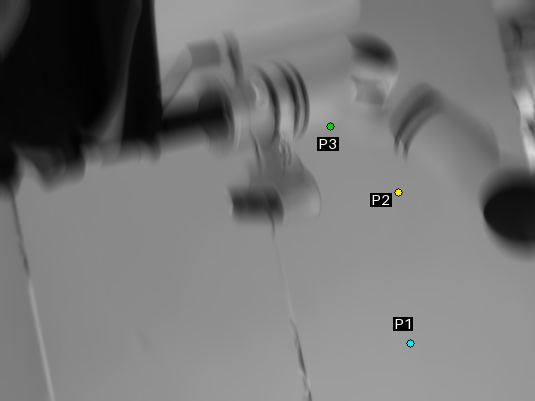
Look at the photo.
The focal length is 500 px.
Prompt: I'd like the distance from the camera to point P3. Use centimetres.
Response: 80.3 cm

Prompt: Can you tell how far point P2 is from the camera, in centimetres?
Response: 78.9 cm

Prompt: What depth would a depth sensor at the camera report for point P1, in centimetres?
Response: 78.2 cm

